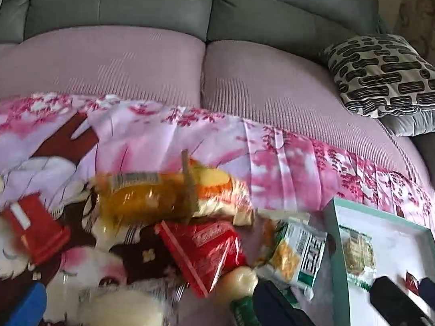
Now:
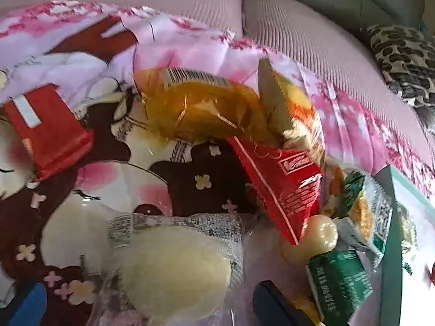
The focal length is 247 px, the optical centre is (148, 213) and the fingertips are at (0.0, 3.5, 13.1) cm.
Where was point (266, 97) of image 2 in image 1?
[186, 185]
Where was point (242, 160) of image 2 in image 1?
[165, 241]
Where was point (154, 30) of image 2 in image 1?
[113, 123]
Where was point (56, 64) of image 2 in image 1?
[38, 170]
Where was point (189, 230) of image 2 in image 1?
[135, 292]
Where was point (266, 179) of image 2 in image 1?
[185, 251]
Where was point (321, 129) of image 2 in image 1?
[247, 192]
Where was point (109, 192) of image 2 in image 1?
[83, 269]
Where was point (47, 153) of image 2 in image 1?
[37, 247]
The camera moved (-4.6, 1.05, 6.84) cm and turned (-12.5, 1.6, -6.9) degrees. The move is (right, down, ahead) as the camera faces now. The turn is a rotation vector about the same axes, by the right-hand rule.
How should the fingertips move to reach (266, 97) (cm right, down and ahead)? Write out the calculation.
Same point in image 1: (186, 185)
Lens distortion: too large to triangulate
Depth by eye ≈ 14.0 cm
Right of the camera ≈ 8.1 cm
Down from the camera ≈ -7.8 cm
From the fingertips = (right, down, depth) − fingertips = (8.1, -7.8, 14.0) − (0.0, 3.5, 13.1) = (8.1, -11.3, 0.9) cm
Between the fingers? no
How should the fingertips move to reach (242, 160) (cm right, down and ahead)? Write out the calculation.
Same point in image 1: (165, 241)
Lens distortion: too large to triangulate
Depth by eye ≈ 13.6 cm
Right of the camera ≈ 5.6 cm
Down from the camera ≈ -3.1 cm
From the fingertips = (right, down, depth) − fingertips = (5.6, -3.1, 13.6) − (0.0, 3.5, 13.1) = (5.6, -6.6, 0.5) cm
Between the fingers? no
